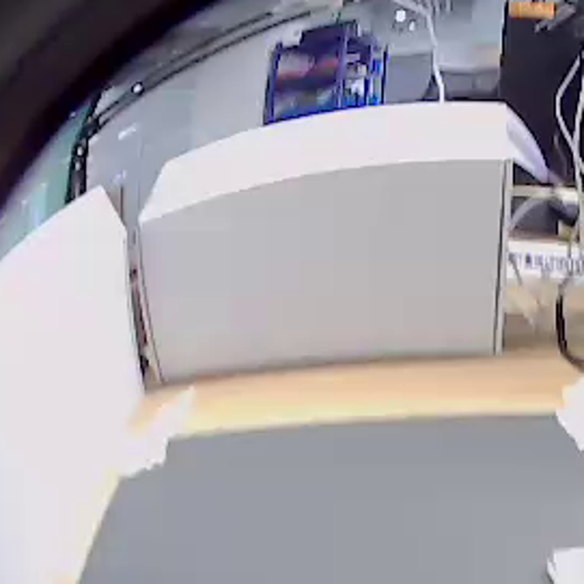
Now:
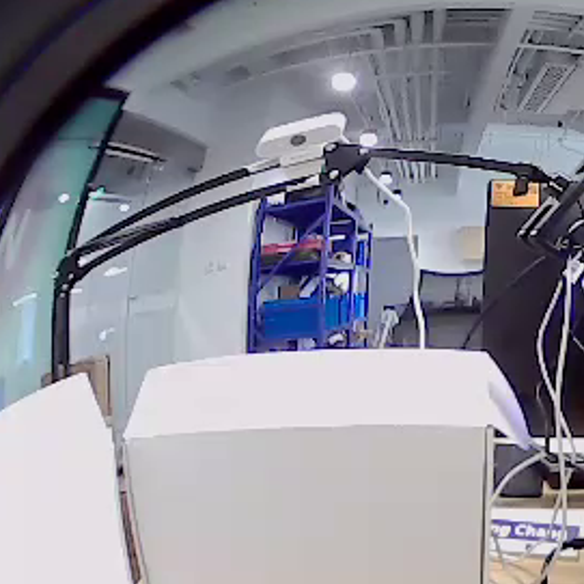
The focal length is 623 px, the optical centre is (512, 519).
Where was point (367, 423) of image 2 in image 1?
[386, 160]
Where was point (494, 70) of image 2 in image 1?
out of view
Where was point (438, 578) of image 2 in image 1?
[453, 295]
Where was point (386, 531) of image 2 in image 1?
[402, 252]
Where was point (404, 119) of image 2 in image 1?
out of view
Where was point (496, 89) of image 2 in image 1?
out of view
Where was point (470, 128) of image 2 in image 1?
out of view
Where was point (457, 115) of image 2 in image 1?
out of view
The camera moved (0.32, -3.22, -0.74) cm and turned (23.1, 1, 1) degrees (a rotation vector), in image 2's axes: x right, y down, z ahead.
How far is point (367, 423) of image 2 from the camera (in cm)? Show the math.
Same point in image 1: (386, 160)
Lens distortion: too large to triangulate
Depth ≈ 44.8 cm
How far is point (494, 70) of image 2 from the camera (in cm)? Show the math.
Same point in image 1: out of view, so can't triangulate
Depth ≈ 307.2 cm
